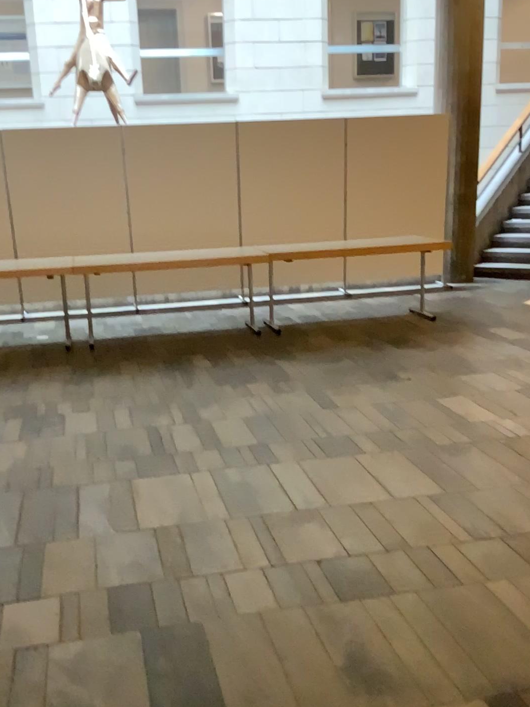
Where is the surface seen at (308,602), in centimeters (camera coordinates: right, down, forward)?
(15, 87, 275)

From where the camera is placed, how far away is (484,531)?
326cm

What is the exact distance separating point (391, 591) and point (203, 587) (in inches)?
26.6

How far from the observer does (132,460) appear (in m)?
4.20

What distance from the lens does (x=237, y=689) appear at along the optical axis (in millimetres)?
2297

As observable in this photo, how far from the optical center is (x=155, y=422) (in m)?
4.80

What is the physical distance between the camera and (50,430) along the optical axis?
15.4 ft

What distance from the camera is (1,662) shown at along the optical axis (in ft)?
8.03

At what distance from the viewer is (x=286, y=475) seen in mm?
3939

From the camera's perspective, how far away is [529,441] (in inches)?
169

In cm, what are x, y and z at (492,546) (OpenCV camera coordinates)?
(90, 76, 313)

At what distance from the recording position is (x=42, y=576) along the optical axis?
2.98 m

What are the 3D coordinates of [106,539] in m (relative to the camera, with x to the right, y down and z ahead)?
(-0.67, 0.78, 3.28)
